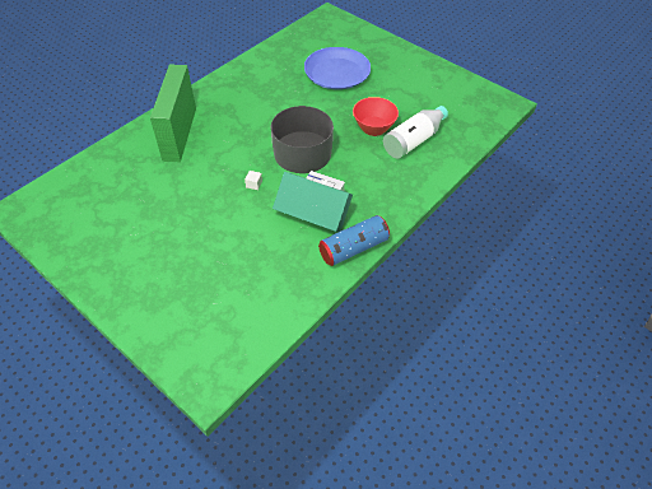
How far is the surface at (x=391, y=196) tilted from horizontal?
~0 deg

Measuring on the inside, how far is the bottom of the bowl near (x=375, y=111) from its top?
~4 cm

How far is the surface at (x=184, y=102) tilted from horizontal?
~90 deg

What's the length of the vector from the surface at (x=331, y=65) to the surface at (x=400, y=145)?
~38 cm

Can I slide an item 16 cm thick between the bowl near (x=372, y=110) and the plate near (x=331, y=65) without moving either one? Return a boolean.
false

